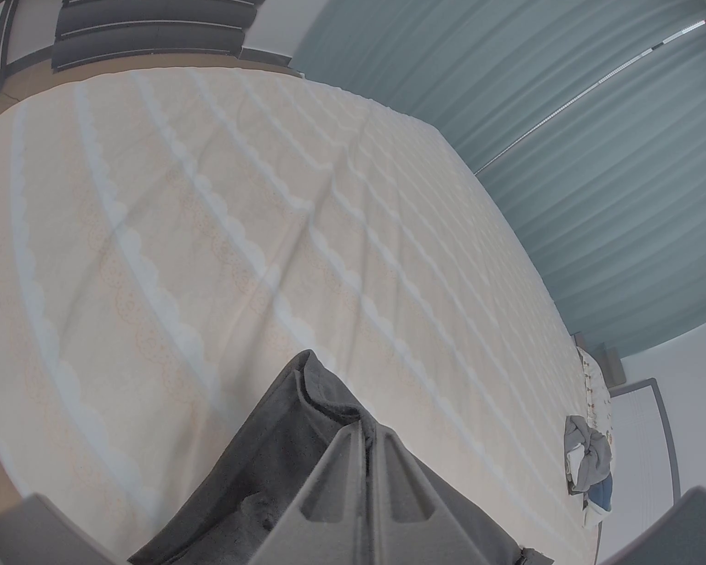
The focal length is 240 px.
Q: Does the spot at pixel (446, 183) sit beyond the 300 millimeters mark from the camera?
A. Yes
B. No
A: A
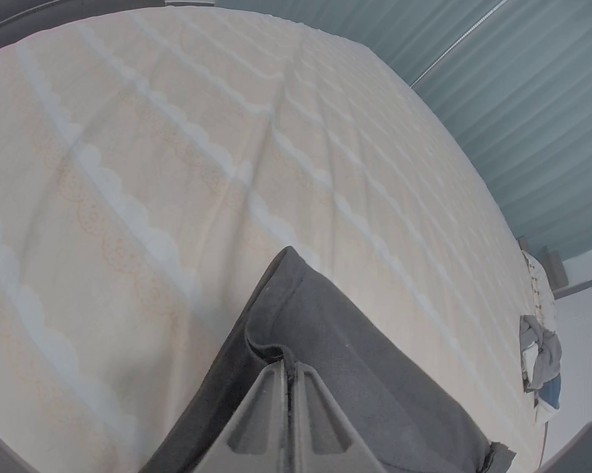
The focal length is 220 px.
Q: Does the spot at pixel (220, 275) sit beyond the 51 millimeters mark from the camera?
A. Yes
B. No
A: A
